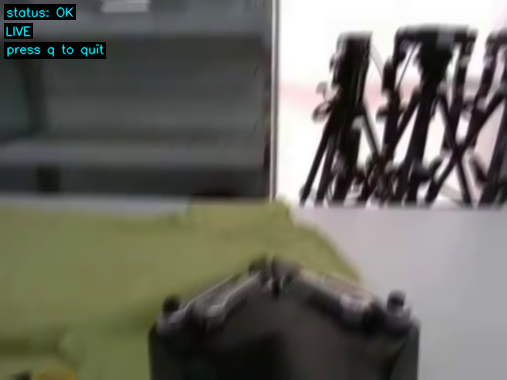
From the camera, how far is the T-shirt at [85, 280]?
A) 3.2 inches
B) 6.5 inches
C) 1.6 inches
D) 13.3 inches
D
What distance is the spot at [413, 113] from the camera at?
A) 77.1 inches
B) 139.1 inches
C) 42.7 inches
C
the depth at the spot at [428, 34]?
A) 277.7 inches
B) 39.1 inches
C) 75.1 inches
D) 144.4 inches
B
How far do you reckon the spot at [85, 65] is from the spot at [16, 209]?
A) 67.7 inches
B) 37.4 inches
B
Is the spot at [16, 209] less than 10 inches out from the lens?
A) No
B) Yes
A
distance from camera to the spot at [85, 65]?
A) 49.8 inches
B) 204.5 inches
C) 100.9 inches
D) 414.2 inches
A
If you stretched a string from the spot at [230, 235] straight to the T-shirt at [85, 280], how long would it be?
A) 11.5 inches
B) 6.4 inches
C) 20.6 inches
B
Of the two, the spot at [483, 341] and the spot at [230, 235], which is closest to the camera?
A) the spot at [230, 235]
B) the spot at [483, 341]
B
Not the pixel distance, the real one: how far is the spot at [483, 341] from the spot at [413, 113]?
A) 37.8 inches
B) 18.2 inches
A
